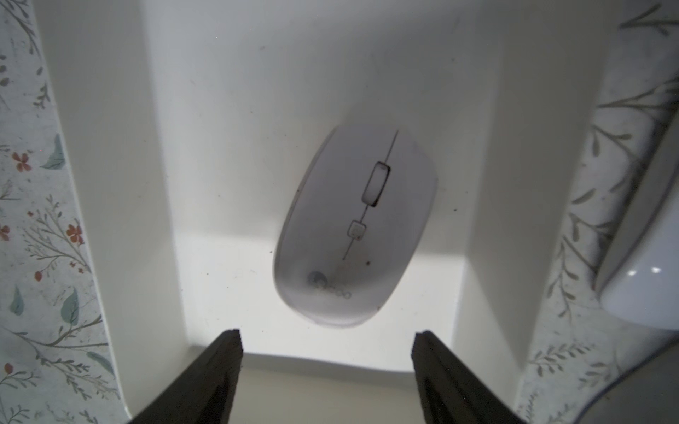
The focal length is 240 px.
vertical distance from gripper axis to the storage box at x=110, y=184 (gripper frame) in cm? Answer: Up: 5.0 cm
How far is the pale grey mouse at x=356, y=227 from the tool's pointing line, up or down, in the wrist camera image in cm? Answer: Up: 3.7 cm
What direction, left or right, puts the gripper in line with the storage box at x=110, y=184? Answer: Left
how far do I still have to push forward to be even with the pale grey mouse at x=356, y=227
In cm, please. Answer: 2.4 cm
For this image, determine the depth of the storage box at x=110, y=184. In cm, please. Answer: 10.7 cm
